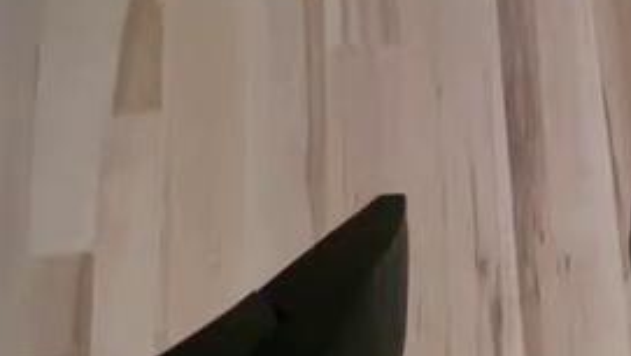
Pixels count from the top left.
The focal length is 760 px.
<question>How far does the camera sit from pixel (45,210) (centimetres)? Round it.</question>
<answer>44 centimetres</answer>
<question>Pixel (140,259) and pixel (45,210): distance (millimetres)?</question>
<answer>69 millimetres</answer>
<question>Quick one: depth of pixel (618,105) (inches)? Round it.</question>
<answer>12 inches</answer>
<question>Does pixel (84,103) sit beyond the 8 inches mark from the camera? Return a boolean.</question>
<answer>True</answer>
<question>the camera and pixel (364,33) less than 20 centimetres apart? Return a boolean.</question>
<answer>False</answer>
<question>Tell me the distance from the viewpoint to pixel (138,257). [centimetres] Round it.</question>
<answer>41 centimetres</answer>
